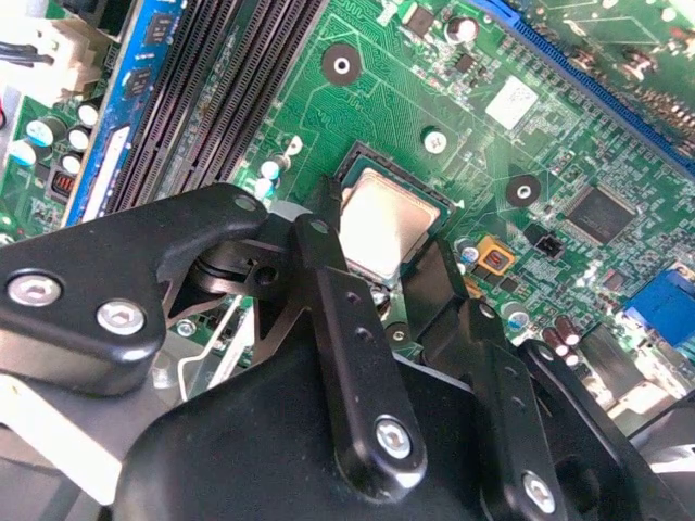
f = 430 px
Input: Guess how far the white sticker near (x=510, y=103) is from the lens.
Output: I'd estimate 5.3in.
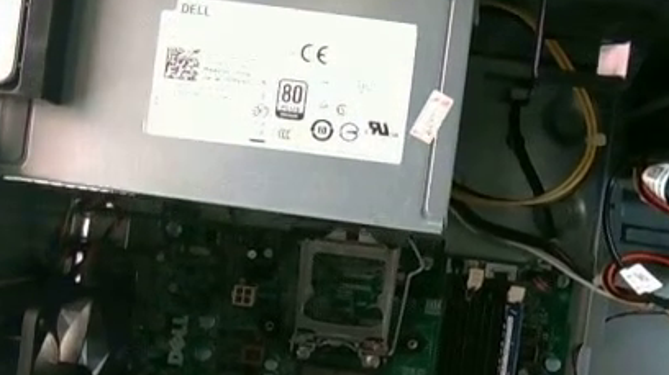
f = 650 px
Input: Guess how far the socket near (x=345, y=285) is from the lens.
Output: I'd estimate 13.4in.
